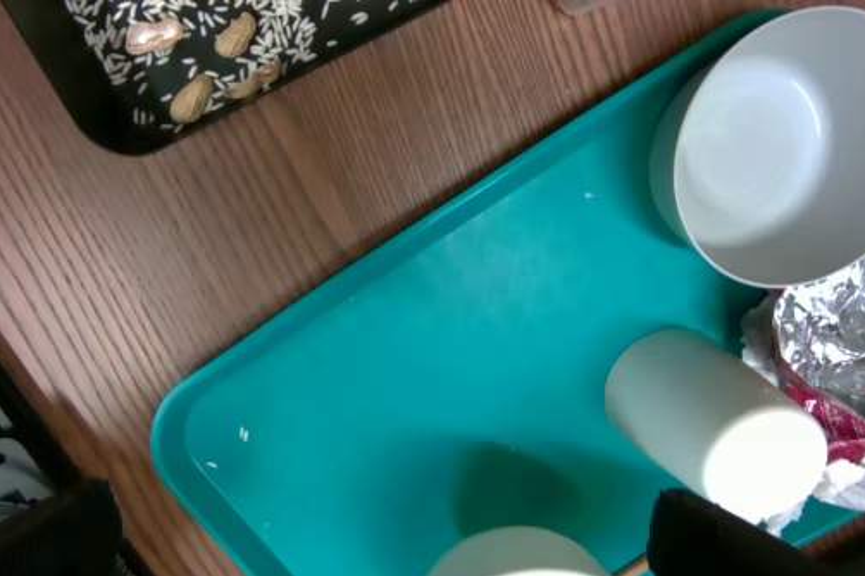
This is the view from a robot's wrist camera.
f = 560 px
Question: In a 1x2 grid whose cells are indexed by decreasing x, which cell contains the cup, column 1 or column 0?
Answer: Column 0.

Question: Which direction in the camera image, right or left, would you advise sending the gripper so it ends up farther from the cup?
Answer: Left.

